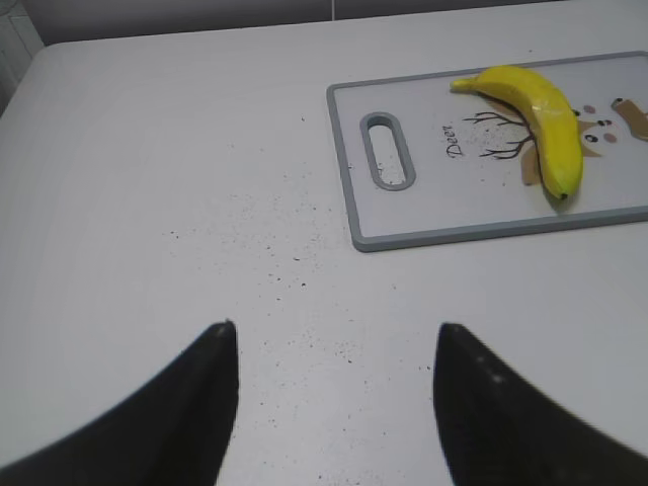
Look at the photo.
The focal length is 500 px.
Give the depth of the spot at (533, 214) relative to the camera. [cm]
About 42.0 cm
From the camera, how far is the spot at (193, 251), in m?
About 0.420 m
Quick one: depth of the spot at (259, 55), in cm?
About 60.2 cm
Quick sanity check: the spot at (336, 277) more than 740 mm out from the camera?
Nope
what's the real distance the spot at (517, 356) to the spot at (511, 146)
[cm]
About 21.1 cm
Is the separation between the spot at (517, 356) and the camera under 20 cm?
Nope
